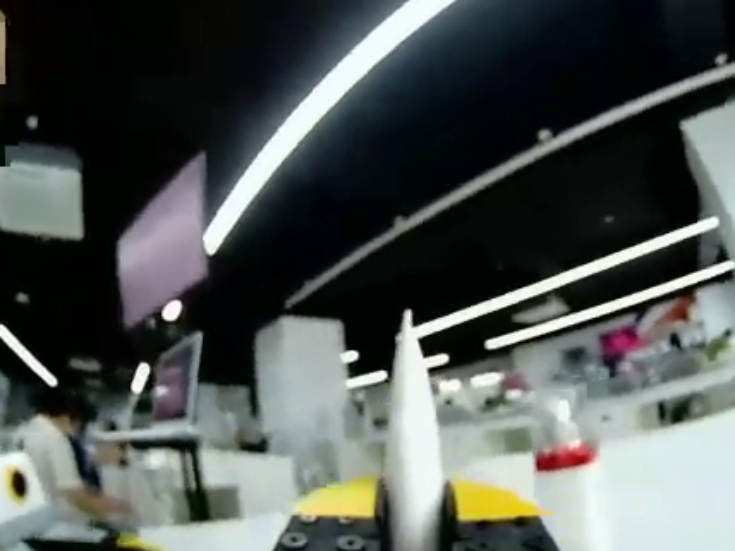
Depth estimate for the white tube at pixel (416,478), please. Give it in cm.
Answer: 9.1 centimetres
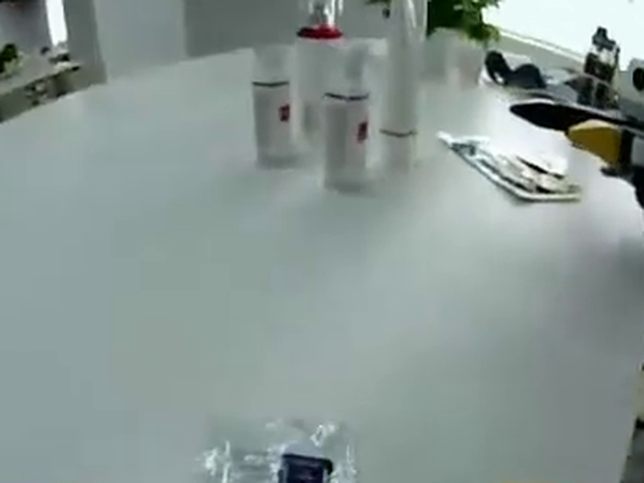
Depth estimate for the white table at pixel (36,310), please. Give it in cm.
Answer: 20.8 centimetres
